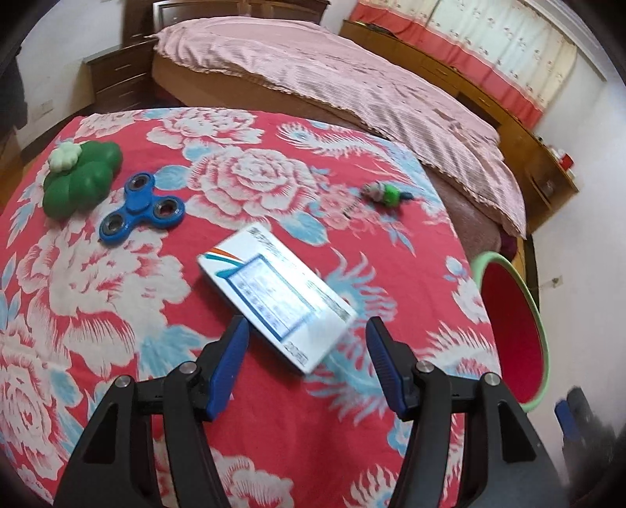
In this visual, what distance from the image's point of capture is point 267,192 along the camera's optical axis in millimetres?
195

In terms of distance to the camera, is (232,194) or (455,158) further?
(455,158)

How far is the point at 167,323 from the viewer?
0.398 ft

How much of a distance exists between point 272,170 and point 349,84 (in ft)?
2.01

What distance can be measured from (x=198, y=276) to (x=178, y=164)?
0.12m

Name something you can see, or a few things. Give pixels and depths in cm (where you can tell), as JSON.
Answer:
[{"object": "small wrapper scrap", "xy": [385, 194], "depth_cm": 21.5}, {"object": "white box", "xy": [274, 293], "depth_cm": 12.9}, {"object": "floral cloth", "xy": [98, 313]}]

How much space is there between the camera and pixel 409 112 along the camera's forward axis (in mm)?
560

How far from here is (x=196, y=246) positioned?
0.500 ft

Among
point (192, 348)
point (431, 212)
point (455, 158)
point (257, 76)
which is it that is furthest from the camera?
point (257, 76)

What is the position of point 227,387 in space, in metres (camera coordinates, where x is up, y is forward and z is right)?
(-0.050, 0.079, -0.032)

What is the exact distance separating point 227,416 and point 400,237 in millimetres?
199

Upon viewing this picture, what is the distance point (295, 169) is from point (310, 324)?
0.16 m

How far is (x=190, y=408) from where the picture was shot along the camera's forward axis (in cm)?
5.4

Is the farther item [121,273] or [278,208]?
[278,208]

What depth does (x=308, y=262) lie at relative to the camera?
0.561 ft

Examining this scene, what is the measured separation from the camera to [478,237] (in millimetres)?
525

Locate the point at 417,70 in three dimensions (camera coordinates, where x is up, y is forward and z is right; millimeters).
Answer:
(2133, 1897, 1214)

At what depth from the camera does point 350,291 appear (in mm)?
168
